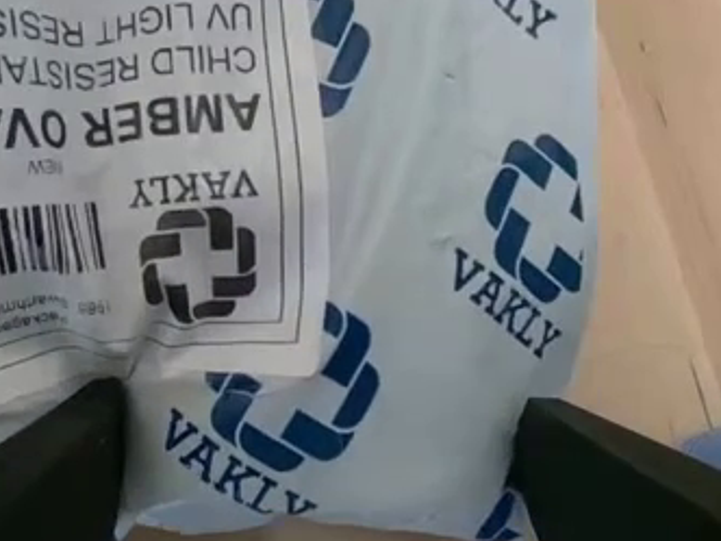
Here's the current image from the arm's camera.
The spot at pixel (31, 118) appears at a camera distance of 8cm.
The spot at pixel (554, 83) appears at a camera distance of 11cm.
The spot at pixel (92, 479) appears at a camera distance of 8cm.
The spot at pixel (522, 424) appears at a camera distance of 11cm.
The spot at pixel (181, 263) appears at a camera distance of 9cm.
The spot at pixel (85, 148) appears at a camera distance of 9cm.
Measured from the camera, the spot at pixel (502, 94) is 10cm away.
